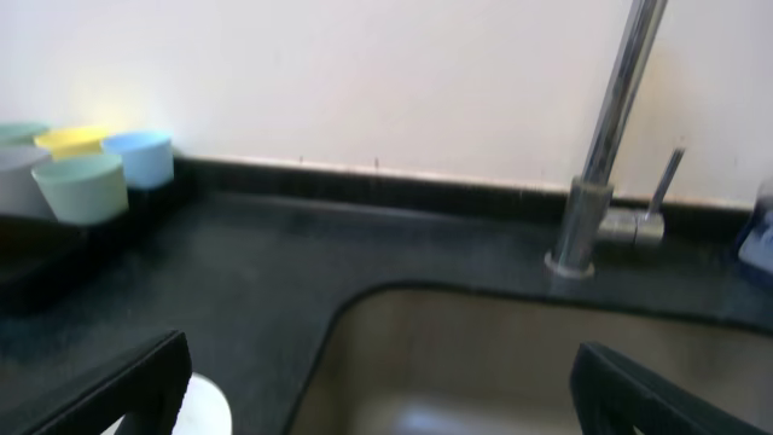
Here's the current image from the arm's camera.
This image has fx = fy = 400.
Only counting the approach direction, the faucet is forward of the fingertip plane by twenty-six centimetres.
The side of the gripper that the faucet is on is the right.
